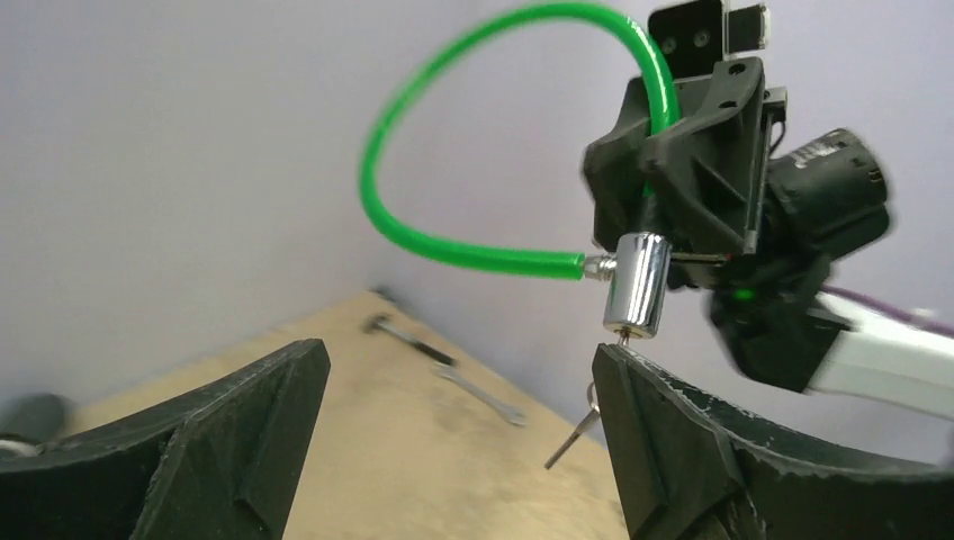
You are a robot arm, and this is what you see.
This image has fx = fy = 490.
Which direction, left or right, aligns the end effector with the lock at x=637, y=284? right
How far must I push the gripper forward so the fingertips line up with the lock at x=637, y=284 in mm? 46 mm
